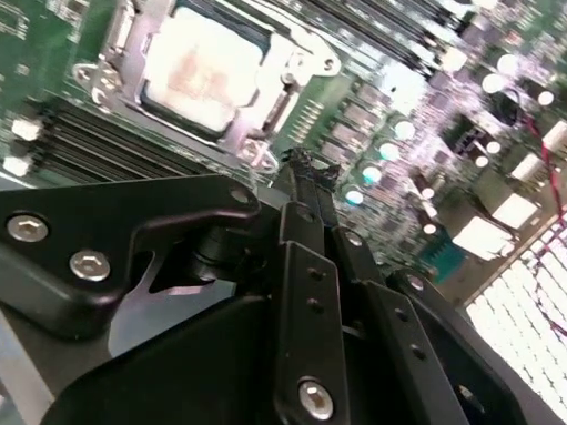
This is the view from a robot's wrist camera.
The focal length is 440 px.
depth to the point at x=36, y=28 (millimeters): 183
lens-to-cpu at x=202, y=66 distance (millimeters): 185
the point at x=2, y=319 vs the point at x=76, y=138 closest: point at x=2, y=319
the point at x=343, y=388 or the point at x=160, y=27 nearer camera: point at x=343, y=388
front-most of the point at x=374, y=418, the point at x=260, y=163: point at x=374, y=418
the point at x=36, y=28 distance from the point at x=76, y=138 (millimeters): 50
